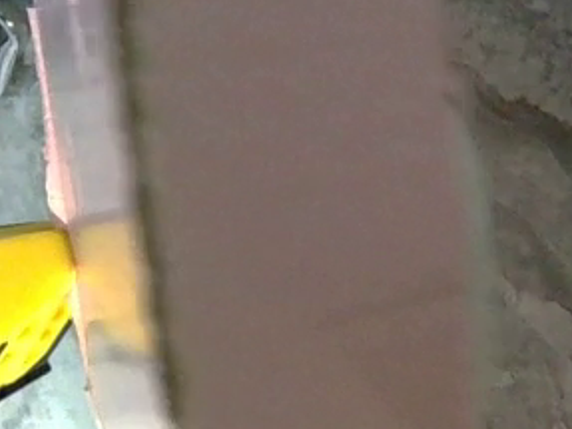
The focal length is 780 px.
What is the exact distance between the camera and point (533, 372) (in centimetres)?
12.1

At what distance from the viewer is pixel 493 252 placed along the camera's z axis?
0.413 ft

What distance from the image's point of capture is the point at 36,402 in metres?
0.548

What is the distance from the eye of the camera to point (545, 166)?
0.114m

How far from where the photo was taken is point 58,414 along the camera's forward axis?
479 millimetres

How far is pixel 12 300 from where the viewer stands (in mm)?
247

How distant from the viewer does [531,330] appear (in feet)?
0.394
